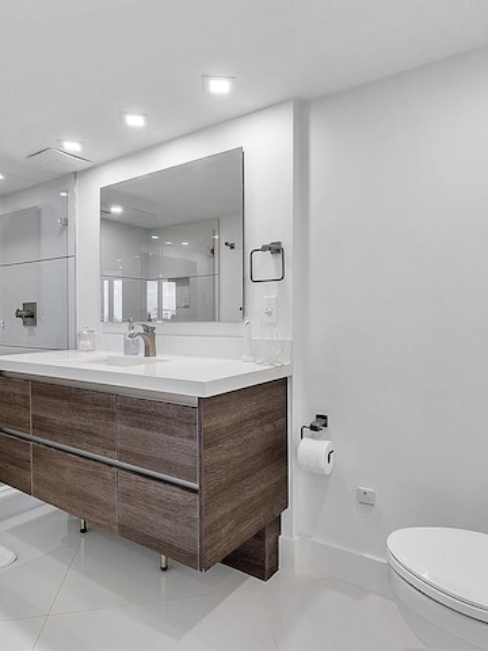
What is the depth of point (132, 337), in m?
2.35
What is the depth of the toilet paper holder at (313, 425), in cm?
189.3
